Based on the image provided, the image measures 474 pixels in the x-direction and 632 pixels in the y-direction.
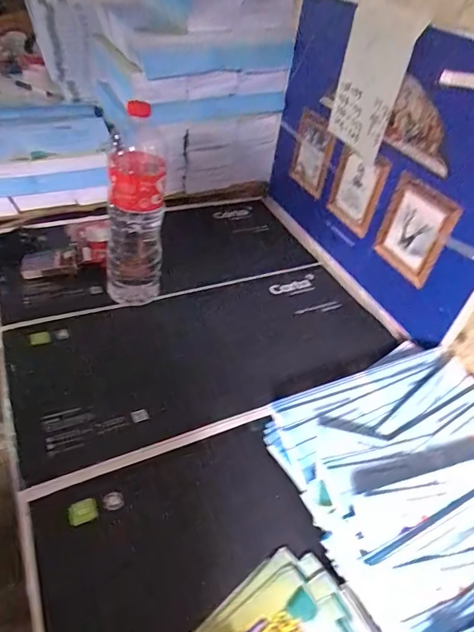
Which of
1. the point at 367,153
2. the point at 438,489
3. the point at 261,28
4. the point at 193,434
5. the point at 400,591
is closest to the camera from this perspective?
the point at 400,591

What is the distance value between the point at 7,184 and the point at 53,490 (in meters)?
0.57

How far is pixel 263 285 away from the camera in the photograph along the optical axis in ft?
2.62

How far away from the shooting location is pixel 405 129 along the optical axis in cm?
65.4

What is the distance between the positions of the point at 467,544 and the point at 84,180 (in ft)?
2.69

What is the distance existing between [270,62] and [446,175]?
0.47 m

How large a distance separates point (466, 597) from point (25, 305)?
2.377 ft

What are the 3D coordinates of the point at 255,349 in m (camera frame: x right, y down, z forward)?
(0.033, 0.060, 0.767)

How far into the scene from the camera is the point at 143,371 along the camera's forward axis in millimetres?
740

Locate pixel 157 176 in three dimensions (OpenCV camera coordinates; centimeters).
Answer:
(-11.1, -19.4, 59.0)

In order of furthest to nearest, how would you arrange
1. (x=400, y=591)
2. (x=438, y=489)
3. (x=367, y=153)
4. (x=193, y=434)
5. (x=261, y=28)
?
(x=261, y=28) > (x=367, y=153) > (x=193, y=434) > (x=438, y=489) > (x=400, y=591)

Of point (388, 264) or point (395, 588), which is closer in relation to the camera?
point (395, 588)

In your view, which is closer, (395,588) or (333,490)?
(395,588)

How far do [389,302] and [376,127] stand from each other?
29.1 cm

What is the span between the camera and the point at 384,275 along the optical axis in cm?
76.8

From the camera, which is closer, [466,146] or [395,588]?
[395,588]

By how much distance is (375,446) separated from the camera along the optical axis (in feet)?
1.69

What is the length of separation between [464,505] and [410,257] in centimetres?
38.5

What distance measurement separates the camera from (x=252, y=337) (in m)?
0.77

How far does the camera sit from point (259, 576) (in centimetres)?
44.1

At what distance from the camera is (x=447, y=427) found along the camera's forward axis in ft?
1.80

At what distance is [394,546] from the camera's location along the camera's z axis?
0.42 meters

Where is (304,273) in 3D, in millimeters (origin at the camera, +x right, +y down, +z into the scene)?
(135, -84, 851)
